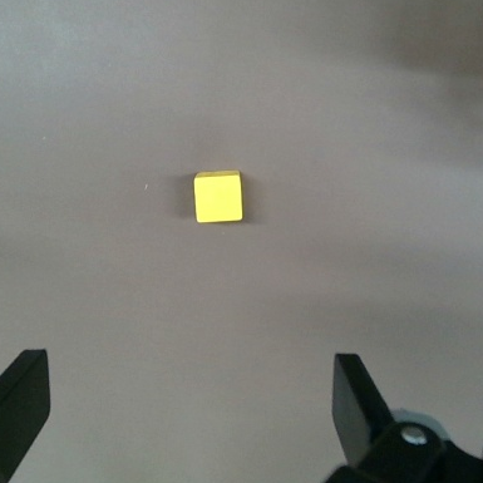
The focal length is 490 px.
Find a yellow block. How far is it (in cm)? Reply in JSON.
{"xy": [217, 190], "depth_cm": 51.8}
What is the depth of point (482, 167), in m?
0.560
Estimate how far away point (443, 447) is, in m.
0.101
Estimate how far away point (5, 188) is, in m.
0.575
